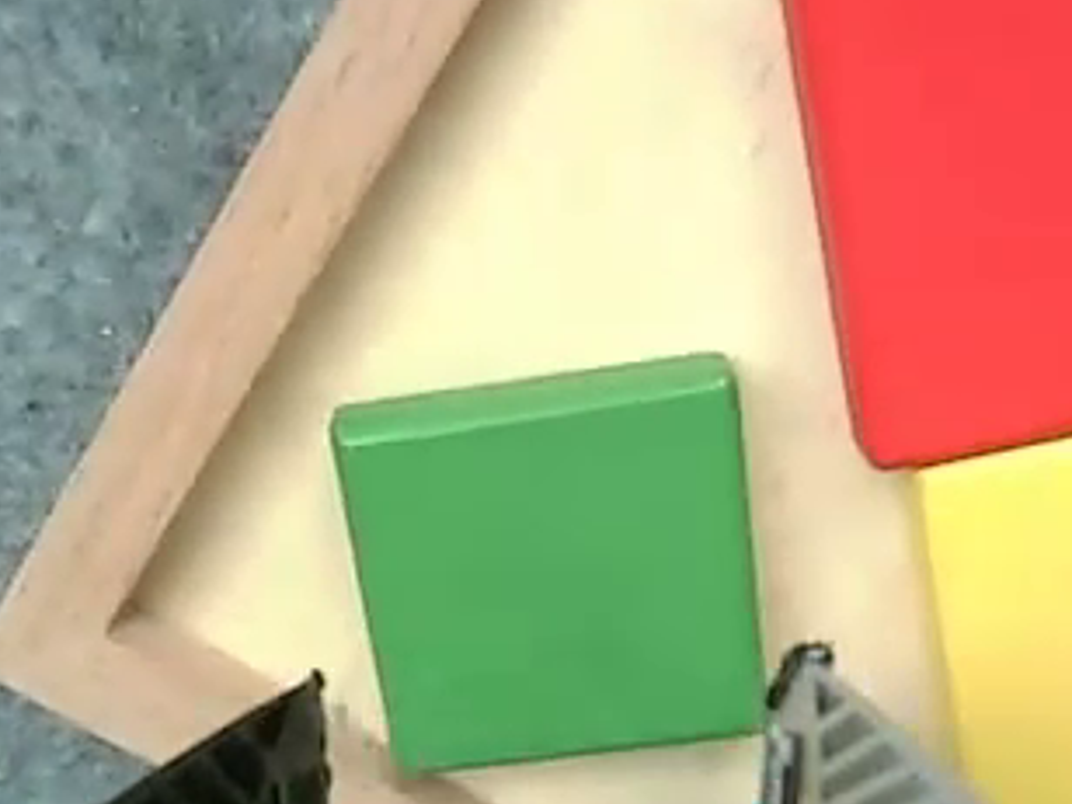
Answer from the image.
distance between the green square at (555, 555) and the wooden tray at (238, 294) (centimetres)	3.6
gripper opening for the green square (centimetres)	3.5
